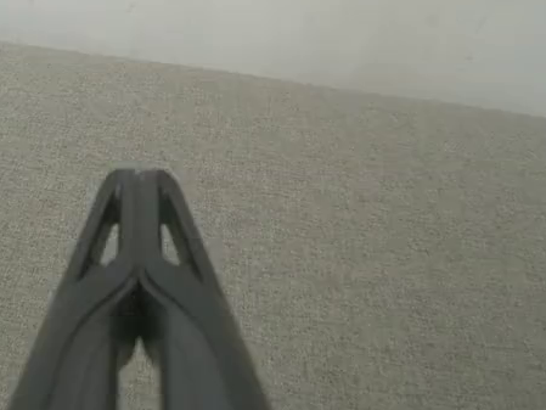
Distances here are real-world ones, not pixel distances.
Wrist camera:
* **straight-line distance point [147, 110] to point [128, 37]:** 223 mm
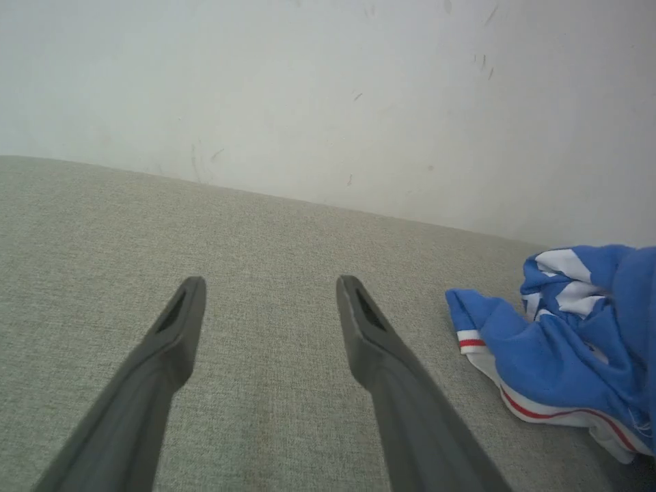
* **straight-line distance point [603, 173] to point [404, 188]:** 346 mm
